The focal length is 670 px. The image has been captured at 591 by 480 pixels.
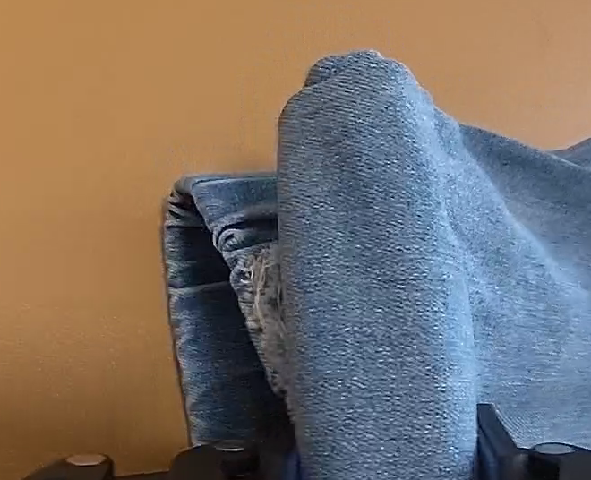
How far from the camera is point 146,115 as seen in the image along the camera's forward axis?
0.699ft

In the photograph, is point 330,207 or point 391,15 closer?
point 330,207

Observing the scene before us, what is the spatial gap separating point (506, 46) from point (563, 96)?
4.5 centimetres

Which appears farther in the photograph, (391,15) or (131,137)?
(391,15)

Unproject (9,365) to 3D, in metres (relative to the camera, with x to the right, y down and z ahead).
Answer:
(-0.079, 0.033, 0.170)

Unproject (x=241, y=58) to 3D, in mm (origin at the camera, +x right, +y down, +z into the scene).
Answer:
(-21, -66, 238)

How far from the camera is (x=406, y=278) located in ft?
0.376

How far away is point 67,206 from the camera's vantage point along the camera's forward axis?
191mm

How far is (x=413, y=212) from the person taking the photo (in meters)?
0.118

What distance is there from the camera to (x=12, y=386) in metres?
0.168

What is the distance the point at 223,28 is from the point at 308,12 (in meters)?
0.041

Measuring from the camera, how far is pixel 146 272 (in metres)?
0.197

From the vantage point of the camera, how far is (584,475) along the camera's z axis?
0.087 metres

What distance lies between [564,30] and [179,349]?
0.297 meters

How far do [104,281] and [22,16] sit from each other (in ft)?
0.306

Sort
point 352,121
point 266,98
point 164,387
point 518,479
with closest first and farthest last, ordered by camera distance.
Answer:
point 518,479 → point 352,121 → point 164,387 → point 266,98

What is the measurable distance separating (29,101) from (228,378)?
105 mm

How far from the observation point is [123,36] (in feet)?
0.712

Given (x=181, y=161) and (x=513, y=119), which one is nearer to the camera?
(x=181, y=161)

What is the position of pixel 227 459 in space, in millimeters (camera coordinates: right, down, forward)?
(-11, 34, 101)

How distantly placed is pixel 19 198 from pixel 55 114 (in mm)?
30

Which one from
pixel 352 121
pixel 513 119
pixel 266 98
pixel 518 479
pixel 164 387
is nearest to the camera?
pixel 518 479

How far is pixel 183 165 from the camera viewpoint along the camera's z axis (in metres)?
0.214
